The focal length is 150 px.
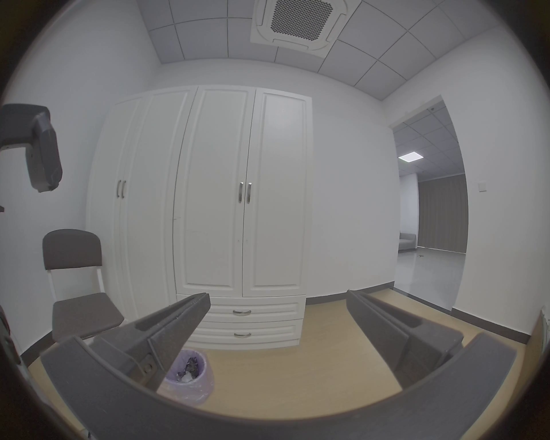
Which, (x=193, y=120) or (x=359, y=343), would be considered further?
(x=359, y=343)

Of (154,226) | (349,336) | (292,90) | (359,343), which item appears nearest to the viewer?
(154,226)

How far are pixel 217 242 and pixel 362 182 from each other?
1690mm

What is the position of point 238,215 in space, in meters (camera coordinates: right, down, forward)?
(-0.198, -0.025, 0.796)

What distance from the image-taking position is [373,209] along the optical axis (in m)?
1.63

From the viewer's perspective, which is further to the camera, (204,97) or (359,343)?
(359,343)

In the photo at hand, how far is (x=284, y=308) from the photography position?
845mm

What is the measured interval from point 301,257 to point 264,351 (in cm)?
72.5

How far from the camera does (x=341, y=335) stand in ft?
3.15

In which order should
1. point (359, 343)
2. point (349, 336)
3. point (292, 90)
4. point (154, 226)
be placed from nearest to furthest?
point (154, 226), point (359, 343), point (349, 336), point (292, 90)

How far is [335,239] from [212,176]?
1.34 metres

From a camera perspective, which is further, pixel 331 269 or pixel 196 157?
pixel 331 269

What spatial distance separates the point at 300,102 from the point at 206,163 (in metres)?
0.76

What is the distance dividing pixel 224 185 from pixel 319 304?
153.4 centimetres

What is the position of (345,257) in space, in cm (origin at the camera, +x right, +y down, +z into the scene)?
(79.2, 41.9, 155.8)

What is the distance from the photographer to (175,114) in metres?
0.70

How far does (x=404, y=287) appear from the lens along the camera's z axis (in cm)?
166.5

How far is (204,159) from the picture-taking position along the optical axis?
0.75 m

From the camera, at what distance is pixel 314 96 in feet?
4.80

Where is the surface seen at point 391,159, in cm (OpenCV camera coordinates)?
(167.6, -88.5, 171.7)

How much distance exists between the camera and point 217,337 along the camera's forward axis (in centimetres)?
77.1

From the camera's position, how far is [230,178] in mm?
783

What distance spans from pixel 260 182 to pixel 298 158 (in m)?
0.28
